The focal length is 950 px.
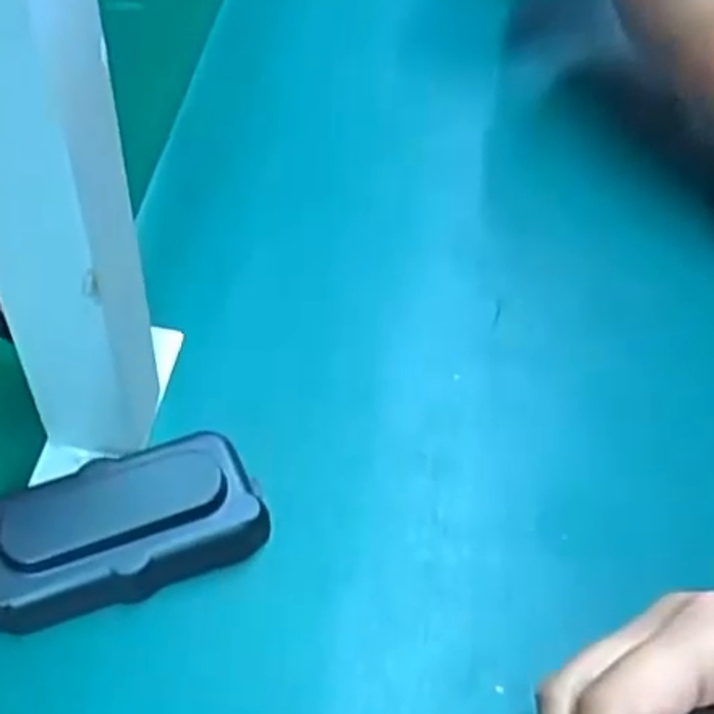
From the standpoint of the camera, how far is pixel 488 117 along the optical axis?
55.5cm

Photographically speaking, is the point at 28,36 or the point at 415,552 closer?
the point at 28,36

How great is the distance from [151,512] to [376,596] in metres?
0.088

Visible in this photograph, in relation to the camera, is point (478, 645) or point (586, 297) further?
point (586, 297)

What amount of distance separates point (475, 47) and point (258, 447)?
297 mm

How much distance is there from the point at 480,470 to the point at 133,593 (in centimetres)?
14.6

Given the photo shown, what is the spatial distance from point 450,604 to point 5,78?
236 mm

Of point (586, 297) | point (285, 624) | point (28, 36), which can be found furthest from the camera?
point (586, 297)

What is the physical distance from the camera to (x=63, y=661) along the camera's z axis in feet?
1.035

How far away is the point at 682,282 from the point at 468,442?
0.430 ft

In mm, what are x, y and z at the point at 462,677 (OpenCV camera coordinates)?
(35, 112, 335)

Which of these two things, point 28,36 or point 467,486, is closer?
point 28,36

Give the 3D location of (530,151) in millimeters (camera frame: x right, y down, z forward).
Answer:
(87, -107, 541)

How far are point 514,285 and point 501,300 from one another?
0.040 feet

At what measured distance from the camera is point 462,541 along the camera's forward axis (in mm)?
369

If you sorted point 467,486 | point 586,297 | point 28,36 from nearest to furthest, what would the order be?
point 28,36 < point 467,486 < point 586,297

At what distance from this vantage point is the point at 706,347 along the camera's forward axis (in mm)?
430

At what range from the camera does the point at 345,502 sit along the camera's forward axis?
0.375 m

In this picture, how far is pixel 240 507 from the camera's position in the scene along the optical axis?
0.341 metres

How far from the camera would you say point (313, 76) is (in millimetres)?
553

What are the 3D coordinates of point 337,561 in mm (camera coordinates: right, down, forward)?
(-9, 78, 356)

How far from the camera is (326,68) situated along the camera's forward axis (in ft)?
1.832

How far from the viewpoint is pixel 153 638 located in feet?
1.075
